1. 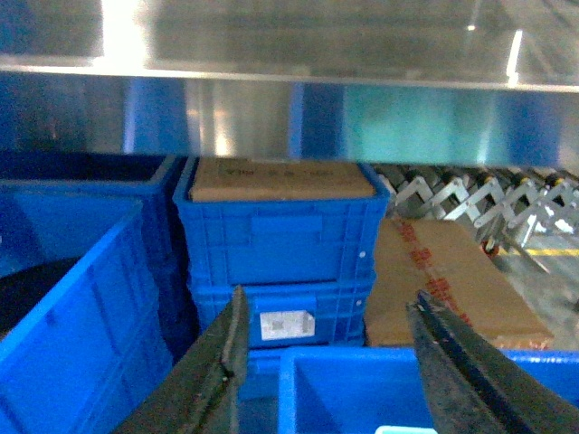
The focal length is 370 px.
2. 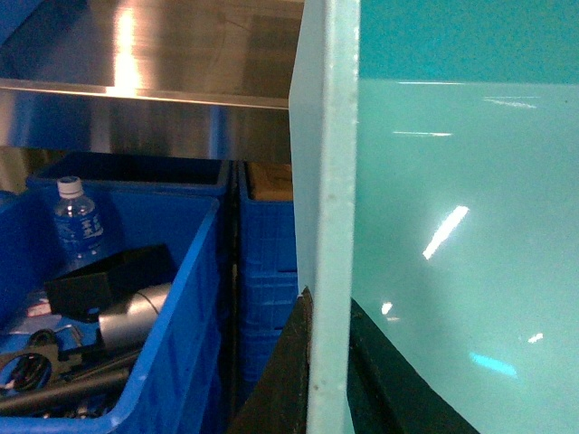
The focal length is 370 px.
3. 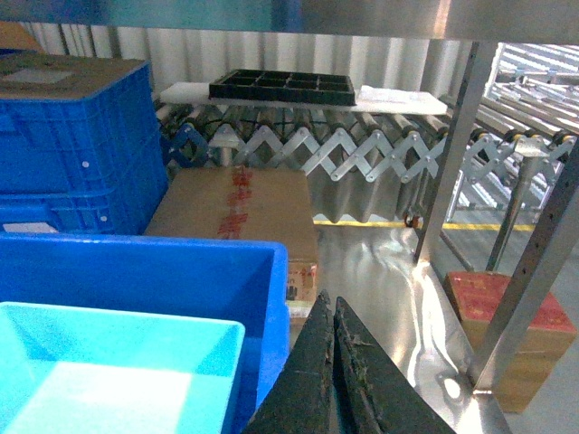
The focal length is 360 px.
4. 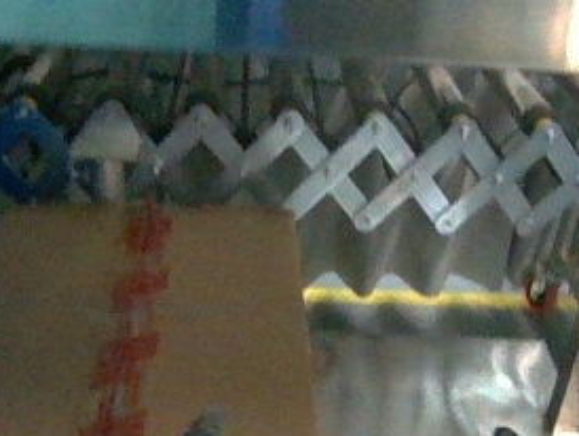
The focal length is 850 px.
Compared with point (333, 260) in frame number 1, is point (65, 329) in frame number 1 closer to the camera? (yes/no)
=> Yes.
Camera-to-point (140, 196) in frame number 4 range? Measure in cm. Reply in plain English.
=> The camera depth at point (140, 196) in frame number 4 is 111.7 cm.
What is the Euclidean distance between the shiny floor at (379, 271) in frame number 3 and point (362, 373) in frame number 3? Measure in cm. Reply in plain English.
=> The 3D distance between the shiny floor at (379, 271) in frame number 3 and point (362, 373) in frame number 3 comes to 96.1 cm.
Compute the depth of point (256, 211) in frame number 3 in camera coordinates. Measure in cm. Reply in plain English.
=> Point (256, 211) in frame number 3 is at a depth of 89.0 cm.
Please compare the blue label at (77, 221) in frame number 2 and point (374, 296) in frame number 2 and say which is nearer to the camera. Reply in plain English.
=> Between the blue label at (77, 221) in frame number 2 and point (374, 296) in frame number 2, the one more in the foreground is point (374, 296) in frame number 2.
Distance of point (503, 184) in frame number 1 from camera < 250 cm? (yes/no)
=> Yes.
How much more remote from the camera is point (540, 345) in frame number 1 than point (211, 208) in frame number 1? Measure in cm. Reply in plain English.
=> Subtracting the depth of point (211, 208) in frame number 1 from that of point (540, 345) in frame number 1 gives 23.1 cm.
